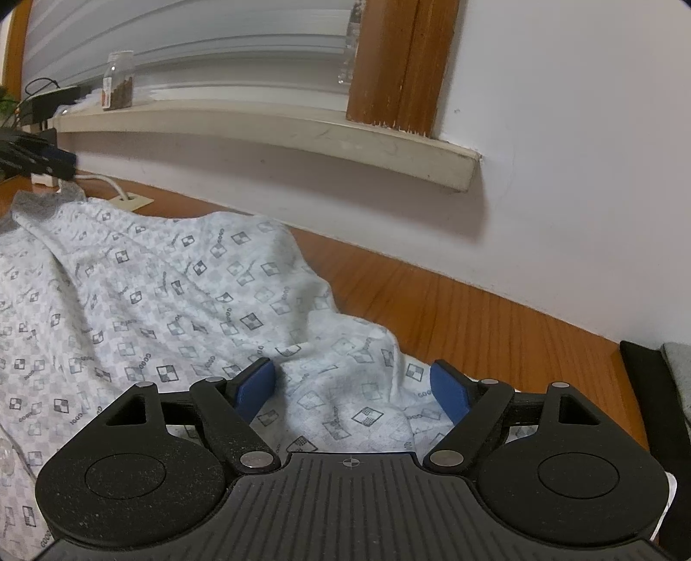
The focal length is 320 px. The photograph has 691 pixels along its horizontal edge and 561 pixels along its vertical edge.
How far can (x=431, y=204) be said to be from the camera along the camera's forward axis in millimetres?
256

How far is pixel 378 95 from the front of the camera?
0.698 feet

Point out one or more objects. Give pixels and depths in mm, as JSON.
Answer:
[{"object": "garment", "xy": [142, 294], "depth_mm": 178}, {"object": "wooden table", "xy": [474, 311], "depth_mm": 245}]

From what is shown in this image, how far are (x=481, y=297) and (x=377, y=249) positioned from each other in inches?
4.05

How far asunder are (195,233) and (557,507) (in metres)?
0.251

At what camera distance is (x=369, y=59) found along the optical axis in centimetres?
19.8

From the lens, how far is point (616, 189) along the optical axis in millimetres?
188

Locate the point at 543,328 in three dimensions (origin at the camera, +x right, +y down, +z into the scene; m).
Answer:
(0.161, 0.035, 0.241)

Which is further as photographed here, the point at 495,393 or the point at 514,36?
the point at 514,36

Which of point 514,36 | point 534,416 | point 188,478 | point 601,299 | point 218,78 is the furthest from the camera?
point 218,78

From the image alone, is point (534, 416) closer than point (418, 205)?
Yes

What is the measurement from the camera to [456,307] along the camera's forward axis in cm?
24.5

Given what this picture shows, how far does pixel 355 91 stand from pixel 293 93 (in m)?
0.168

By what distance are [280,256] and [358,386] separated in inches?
3.83

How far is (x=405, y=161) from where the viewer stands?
0.212m

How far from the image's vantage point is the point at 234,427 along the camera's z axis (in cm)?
6.6

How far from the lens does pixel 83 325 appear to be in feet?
0.473

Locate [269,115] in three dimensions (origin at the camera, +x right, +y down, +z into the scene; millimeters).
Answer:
(-68, -139, 227)
